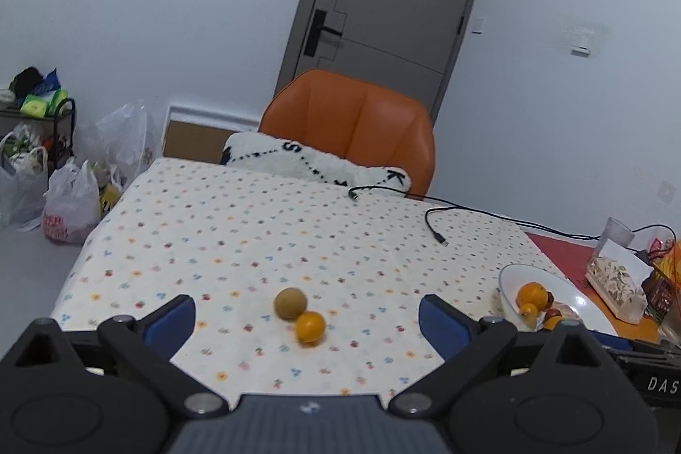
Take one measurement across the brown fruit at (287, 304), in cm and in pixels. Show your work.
Actual size ≈ 2.8 cm
Edge pixels: (277, 314), (302, 292)
Size in the image = √((302 − 277)² + (314 − 292)²) = 33 px
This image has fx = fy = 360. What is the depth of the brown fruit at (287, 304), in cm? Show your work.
Distance = focal length × actual size / size in the image = 360 × 2.8 / 33 = 30.5 cm
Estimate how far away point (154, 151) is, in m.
1.519
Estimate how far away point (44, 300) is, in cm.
102.6
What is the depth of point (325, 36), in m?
1.581
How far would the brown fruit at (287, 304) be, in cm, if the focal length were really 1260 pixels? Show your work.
Distance = focal length × actual size / size in the image = 1260 × 2.8 / 33 = 106.9 cm
